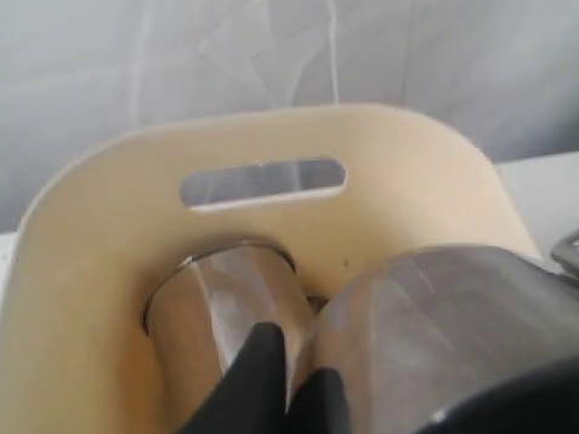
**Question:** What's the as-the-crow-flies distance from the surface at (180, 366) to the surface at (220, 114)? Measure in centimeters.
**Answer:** 21.5 centimeters

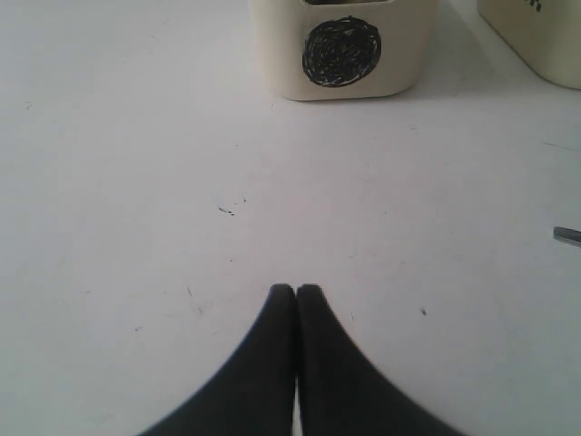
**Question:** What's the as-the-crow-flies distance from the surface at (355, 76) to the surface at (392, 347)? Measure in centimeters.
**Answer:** 25.0 centimeters

